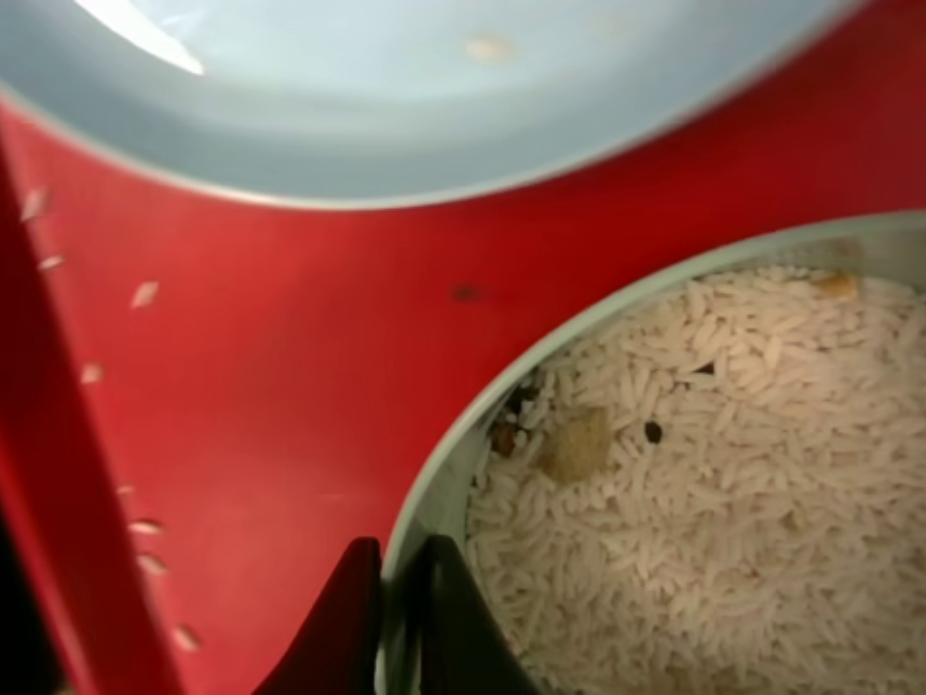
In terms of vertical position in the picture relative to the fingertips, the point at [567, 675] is further down.
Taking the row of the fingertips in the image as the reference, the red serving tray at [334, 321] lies above it.
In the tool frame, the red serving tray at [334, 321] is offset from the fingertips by 0.5 inches to the left, 1.0 inches up and 1.5 inches forward.
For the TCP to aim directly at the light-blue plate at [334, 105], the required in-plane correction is 0.4 inches to the left and 2.5 inches up.
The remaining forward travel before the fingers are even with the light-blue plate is 1.7 inches.
